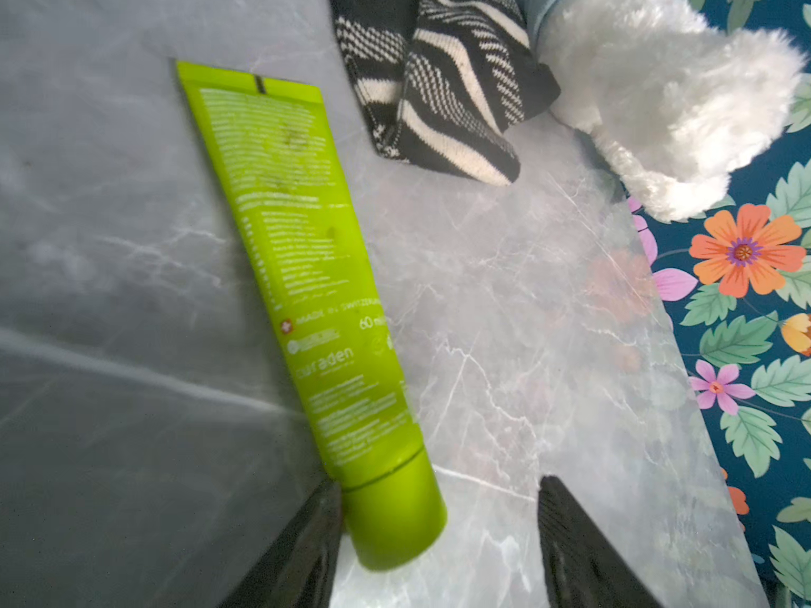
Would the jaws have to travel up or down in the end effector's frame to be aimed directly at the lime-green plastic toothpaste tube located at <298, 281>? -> up
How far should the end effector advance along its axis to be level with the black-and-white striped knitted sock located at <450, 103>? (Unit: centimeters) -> 13.3
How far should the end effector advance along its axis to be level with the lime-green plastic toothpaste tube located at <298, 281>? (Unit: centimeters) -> 2.9
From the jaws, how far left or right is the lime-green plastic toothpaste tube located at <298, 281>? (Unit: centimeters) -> 4.3 to the left
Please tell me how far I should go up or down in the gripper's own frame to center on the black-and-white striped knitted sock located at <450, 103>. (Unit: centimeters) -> 8.8 up
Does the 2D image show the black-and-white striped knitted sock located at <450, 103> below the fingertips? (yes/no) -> No
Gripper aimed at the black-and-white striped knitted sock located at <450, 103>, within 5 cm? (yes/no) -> No
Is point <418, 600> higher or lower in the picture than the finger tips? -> Lower
